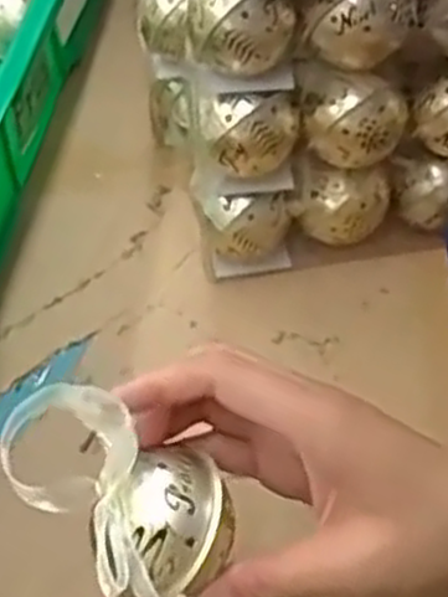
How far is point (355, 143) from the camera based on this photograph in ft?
1.550

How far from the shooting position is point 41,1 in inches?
23.32

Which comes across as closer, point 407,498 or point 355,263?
point 407,498

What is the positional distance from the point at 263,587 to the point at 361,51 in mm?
255

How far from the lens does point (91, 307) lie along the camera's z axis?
0.527 meters

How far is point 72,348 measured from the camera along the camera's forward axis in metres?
0.513

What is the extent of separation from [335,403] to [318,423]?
13mm

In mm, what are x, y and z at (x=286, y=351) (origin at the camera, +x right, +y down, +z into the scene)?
(33, 29, 505)

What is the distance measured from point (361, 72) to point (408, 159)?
73mm

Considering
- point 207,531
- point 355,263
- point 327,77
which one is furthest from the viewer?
point 355,263

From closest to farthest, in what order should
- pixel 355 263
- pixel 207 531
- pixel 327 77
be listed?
pixel 207 531
pixel 327 77
pixel 355 263

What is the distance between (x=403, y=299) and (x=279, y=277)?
7.1cm

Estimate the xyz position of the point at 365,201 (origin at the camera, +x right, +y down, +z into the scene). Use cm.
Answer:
(7.8, -5.4, 51.5)

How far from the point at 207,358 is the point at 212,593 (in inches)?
3.39

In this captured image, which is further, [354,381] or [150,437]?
[354,381]

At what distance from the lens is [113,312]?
0.523 meters

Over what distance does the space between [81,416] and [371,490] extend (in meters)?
0.110

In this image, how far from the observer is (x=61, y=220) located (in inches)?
23.25

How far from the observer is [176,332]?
0.518 metres

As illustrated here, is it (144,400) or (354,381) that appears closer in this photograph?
(144,400)

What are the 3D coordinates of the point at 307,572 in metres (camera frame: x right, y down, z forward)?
(0.030, 0.099, 0.345)

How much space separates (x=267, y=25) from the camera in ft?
1.437

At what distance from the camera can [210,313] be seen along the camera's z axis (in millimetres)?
521
